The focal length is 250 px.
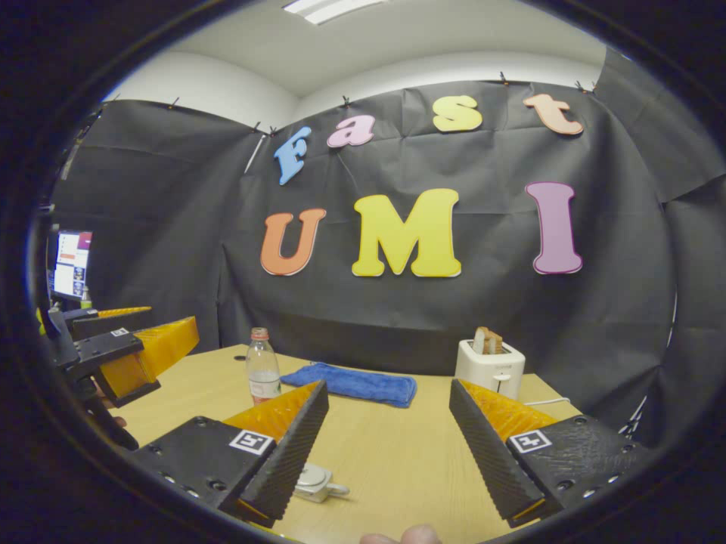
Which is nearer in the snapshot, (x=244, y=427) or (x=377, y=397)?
(x=244, y=427)

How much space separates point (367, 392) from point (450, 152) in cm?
87.3

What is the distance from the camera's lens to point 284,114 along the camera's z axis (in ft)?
4.565

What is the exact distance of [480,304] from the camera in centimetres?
59.2

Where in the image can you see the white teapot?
[315, 483]

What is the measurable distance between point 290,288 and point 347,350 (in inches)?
13.40

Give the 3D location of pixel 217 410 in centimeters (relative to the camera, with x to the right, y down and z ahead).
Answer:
(-33.7, 33.6, 37.1)

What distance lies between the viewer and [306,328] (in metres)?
0.823

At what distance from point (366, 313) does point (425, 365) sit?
0.845ft

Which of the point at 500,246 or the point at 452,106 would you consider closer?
the point at 500,246

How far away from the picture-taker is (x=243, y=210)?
1135mm

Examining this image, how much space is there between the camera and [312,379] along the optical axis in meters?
0.581

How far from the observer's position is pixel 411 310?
2.244 ft

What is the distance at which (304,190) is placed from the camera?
98.5cm

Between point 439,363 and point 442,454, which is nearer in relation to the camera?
point 442,454

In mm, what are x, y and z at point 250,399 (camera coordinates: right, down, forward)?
(-284, 341, 460)

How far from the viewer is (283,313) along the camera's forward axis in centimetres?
87.2

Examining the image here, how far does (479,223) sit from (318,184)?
0.679 m
